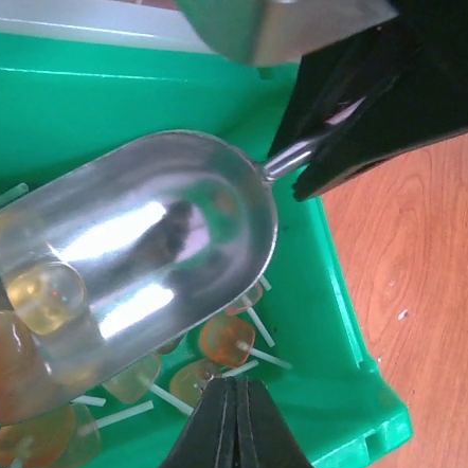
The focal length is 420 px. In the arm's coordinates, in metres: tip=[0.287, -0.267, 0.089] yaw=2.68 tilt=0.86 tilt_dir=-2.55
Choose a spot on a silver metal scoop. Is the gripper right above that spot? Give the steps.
Silver metal scoop: at (124, 253)
Where the gripper would land: (143, 394)
Error right in the image ~ -0.017 m
Error up in the image ~ 0.046 m
Image right, in the arm's axes = (cos(yaw), sin(yaw)) = (cos(2.68), sin(2.68)) = (-0.895, 0.445)
Image up, in the arm's axes = (-sin(yaw), cos(yaw)) = (-0.445, -0.895)
Move = error right * image right + error up * image up = -0.017 * (-0.895, 0.445) + 0.046 * (-0.445, -0.895) = (-0.005, -0.049) m
Target = tip + move = (0.287, -0.267) + (-0.005, -0.049) = (0.282, -0.316) m
Distance to move = sqrt((-0.005)**2 + (-0.049)**2) = 0.049 m
Lined up (within 0.02 m)? 0.049 >= 0.02, so no
